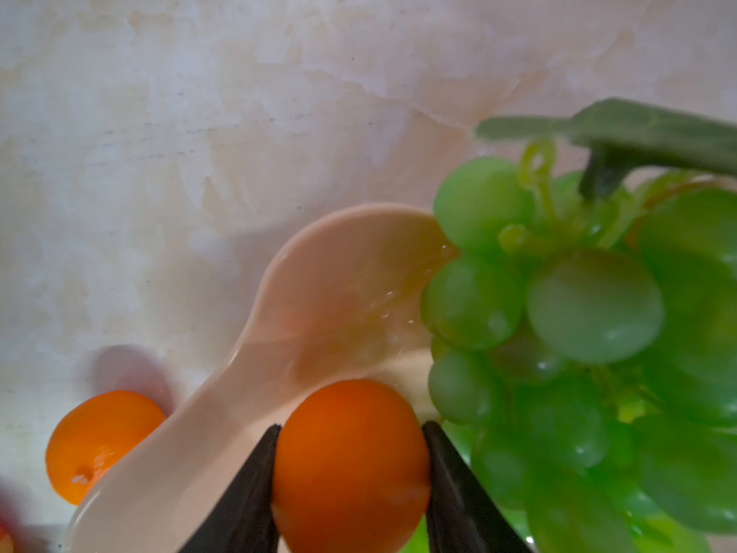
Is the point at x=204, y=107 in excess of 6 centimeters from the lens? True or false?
True.
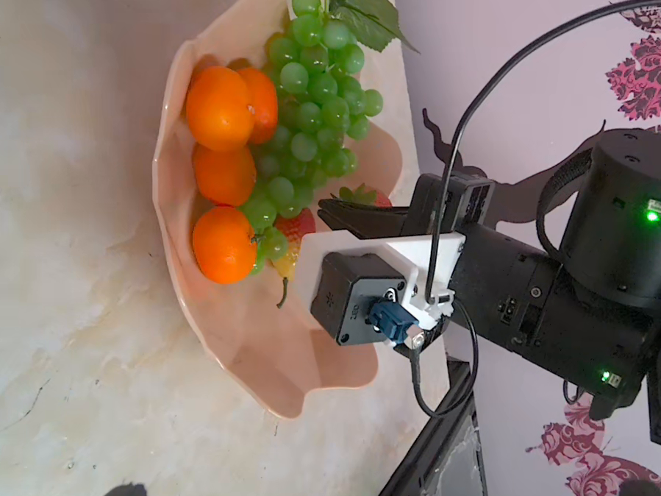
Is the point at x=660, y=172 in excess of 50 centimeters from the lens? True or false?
False.
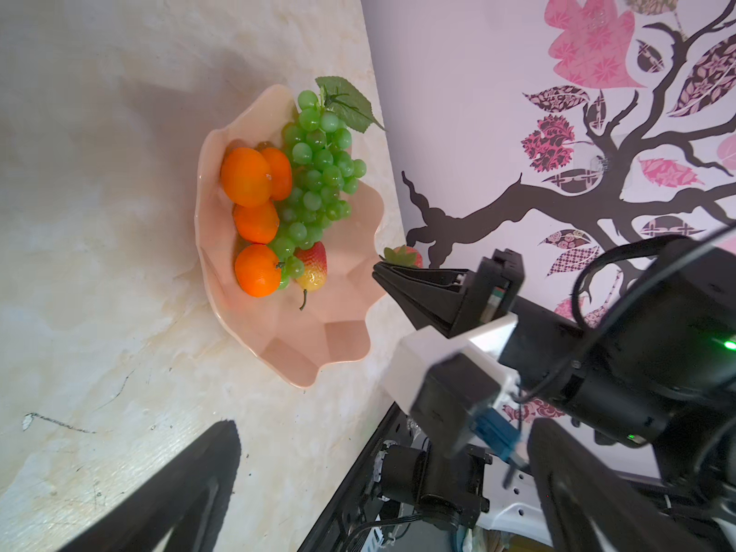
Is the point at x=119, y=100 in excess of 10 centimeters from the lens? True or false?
True.
